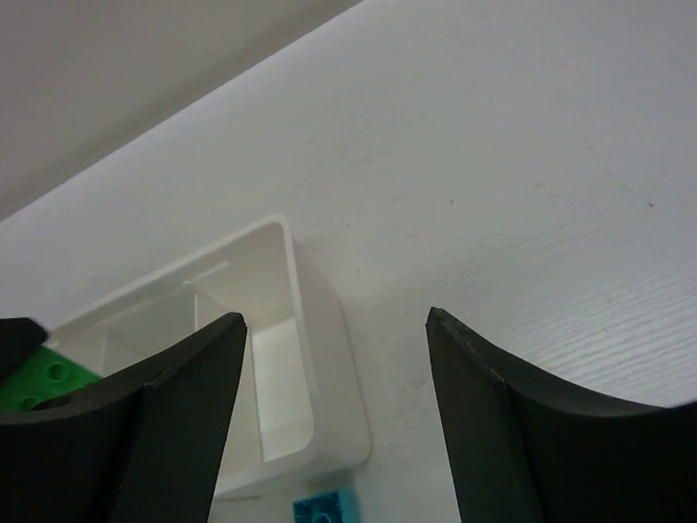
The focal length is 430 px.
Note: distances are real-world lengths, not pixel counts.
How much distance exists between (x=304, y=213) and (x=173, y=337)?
15.0 centimetres

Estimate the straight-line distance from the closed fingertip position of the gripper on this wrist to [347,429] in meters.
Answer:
0.104

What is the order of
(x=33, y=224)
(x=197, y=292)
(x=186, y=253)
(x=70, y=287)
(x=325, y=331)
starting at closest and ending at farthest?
(x=325, y=331), (x=197, y=292), (x=186, y=253), (x=70, y=287), (x=33, y=224)

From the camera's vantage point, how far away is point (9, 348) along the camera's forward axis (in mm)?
168

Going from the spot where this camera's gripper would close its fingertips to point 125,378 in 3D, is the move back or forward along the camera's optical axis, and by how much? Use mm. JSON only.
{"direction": "back", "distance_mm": 60}

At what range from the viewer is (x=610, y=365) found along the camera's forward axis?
231mm

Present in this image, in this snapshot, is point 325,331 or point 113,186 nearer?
point 325,331

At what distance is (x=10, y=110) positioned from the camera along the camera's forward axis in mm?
546

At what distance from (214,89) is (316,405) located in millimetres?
519

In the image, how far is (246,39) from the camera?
539 mm

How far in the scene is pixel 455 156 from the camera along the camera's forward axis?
13.41 inches

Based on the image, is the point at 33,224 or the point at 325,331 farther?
the point at 33,224

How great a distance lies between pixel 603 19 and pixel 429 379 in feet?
1.041

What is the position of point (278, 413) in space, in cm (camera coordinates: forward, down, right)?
(30.1, 10.4, -5.1)

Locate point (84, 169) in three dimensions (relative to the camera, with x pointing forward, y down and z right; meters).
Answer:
(0.630, -0.141, -0.394)

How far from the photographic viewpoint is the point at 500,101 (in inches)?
13.65

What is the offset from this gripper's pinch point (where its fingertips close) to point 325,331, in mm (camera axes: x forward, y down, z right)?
(101, 20, -10)

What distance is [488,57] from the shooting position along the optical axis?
0.376m

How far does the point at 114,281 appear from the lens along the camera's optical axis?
1.516 ft

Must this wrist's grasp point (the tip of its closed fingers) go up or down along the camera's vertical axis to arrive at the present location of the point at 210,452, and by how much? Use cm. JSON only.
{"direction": "down", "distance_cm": 3.0}

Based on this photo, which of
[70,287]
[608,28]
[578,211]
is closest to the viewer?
[578,211]

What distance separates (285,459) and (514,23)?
0.399 meters

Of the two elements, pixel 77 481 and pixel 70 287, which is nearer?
pixel 77 481

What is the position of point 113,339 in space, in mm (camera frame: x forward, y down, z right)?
(314, 55, -174)

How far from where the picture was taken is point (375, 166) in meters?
0.373

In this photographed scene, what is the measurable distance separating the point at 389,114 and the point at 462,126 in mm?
75

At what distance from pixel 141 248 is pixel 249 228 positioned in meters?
0.266
